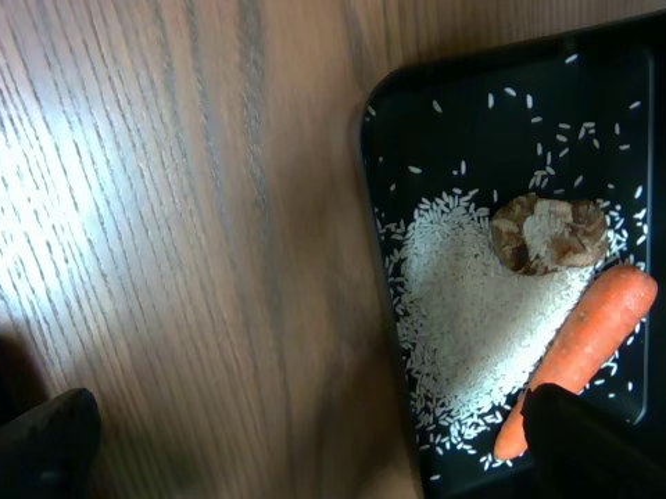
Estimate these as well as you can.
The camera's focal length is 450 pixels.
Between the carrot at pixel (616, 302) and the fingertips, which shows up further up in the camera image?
the carrot at pixel (616, 302)
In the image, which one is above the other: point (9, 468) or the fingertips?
the fingertips
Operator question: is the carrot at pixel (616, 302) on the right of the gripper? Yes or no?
yes
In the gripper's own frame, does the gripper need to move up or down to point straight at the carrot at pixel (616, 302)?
down
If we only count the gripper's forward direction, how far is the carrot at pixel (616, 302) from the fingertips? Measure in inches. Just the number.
5.2
